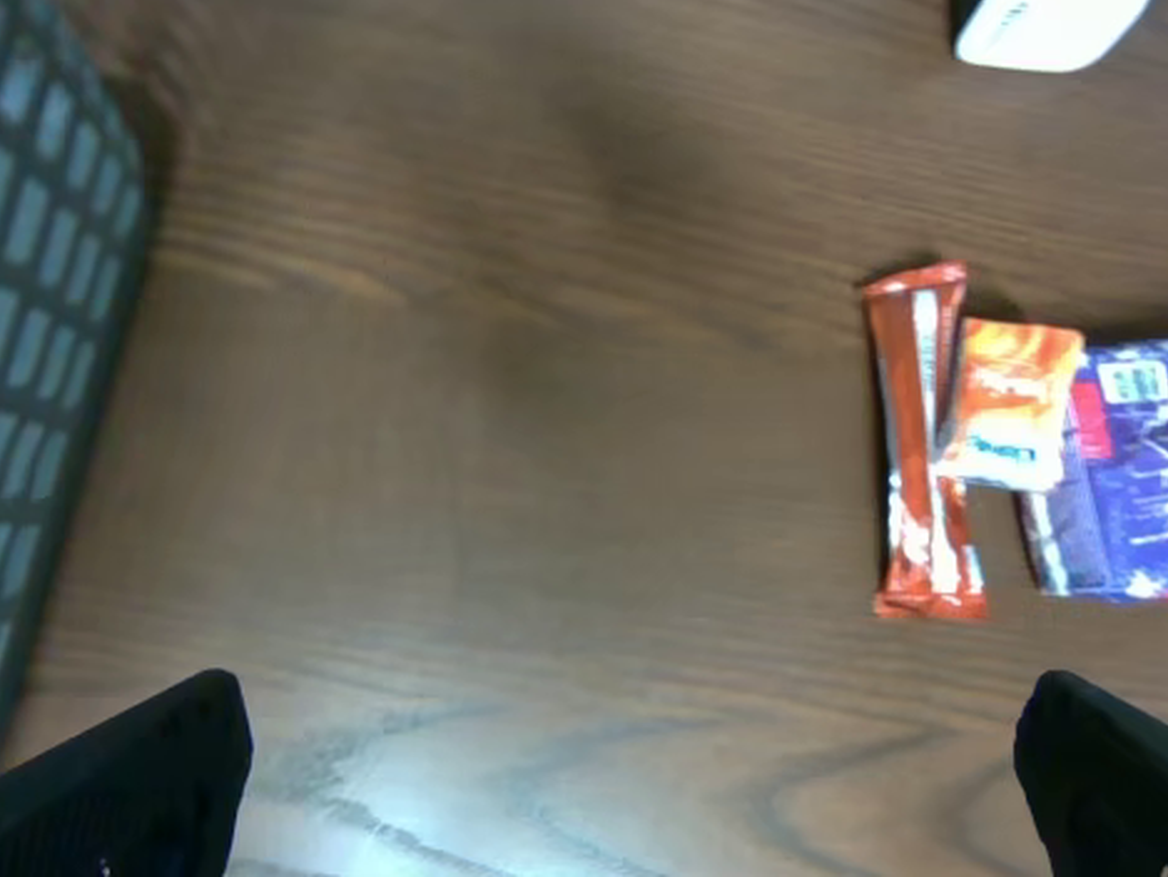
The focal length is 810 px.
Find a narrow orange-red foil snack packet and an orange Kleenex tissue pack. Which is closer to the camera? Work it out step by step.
Narrow orange-red foil snack packet: pixel (912, 300), depth ~ 40.5 cm
Orange Kleenex tissue pack: pixel (1002, 432), depth ~ 35.8 cm
Comparison: 35.8 < 40.5
Closer: orange Kleenex tissue pack
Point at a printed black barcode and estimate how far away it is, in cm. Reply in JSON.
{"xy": [1134, 382], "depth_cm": 37.6}
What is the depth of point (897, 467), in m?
0.386
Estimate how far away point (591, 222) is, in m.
0.410
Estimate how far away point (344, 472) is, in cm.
37.2
